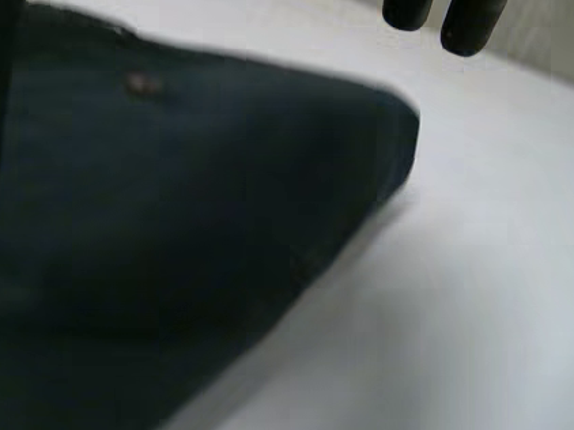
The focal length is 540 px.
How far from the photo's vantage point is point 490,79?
22.74 inches

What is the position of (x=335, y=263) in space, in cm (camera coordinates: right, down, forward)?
(2.3, 2.3, 26.2)

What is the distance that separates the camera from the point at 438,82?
54.0 centimetres

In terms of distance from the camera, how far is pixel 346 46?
57.7 cm

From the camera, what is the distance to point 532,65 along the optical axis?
0.629m

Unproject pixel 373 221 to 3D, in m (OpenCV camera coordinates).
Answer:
(0.047, 0.003, 0.300)

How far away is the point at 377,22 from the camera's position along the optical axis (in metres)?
0.675

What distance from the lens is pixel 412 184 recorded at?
350 mm

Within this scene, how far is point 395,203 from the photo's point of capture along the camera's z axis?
322 millimetres

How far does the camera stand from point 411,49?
2.005ft

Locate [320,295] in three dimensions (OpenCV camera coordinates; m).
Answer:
(0.014, 0.036, 0.244)

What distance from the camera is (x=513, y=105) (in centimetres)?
53.1
